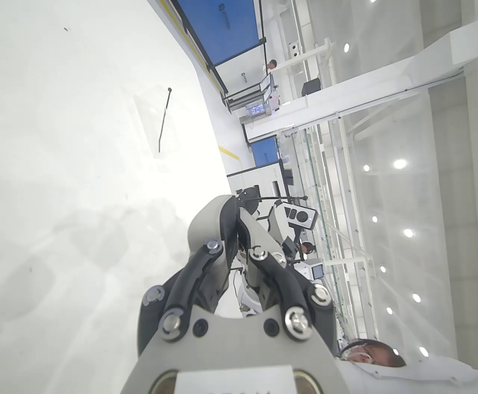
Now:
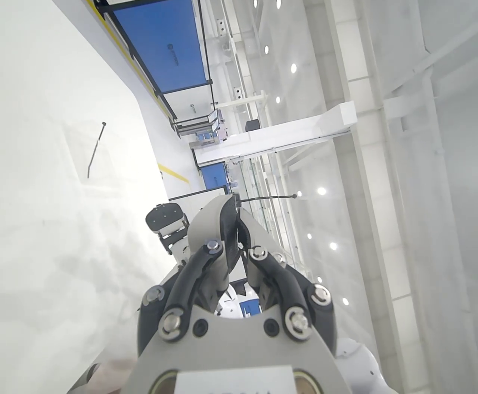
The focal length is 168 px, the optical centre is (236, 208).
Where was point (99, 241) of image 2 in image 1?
[173, 216]
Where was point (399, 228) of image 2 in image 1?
out of view
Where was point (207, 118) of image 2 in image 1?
[258, 87]
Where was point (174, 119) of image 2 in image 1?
[226, 93]
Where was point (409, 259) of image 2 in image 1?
out of view
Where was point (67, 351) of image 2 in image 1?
hidden
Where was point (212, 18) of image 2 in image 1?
out of view
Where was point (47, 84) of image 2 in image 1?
[115, 48]
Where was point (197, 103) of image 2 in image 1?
[248, 70]
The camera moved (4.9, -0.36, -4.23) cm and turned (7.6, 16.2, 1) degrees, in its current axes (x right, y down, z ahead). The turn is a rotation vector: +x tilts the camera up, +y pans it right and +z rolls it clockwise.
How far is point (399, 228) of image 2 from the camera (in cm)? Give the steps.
Match in image 1: out of view, so can't triangulate
Depth ≈ 250.2 cm
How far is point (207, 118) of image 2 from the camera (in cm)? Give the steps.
Match in image 1: (258, 87)
Lens distortion: small
Without the rotation = (258, 87) rotated by (-7.6, -16.2, -1) degrees = (208, 118)
Shift in x = 208 - 207 = 1 px, too small to triangulate
Depth ≈ 357.9 cm
